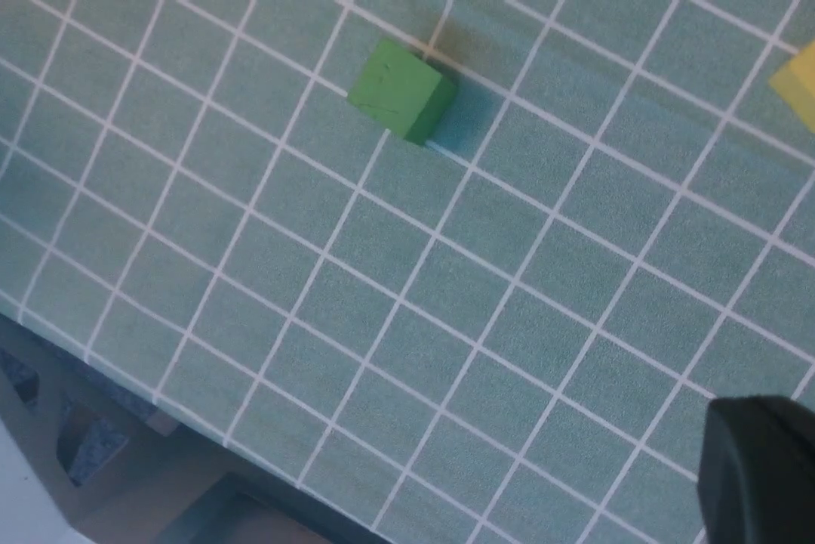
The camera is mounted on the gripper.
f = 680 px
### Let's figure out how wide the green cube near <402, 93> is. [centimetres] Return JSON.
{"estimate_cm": 4.4}

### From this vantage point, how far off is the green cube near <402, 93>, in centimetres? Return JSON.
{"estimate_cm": 32.5}

